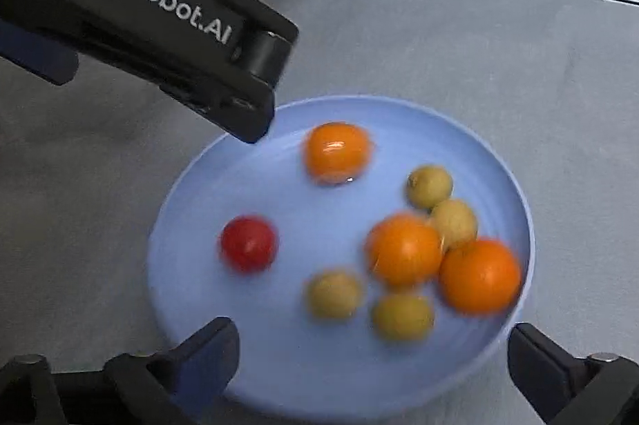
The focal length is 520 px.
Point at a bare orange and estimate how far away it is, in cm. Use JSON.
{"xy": [403, 243], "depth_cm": 23.6}
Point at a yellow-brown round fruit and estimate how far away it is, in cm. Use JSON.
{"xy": [399, 315], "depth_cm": 22.8}
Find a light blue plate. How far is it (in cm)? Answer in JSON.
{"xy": [303, 368], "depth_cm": 22.8}
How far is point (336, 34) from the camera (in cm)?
39.8
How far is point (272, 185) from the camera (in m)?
0.294
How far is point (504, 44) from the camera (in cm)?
38.4
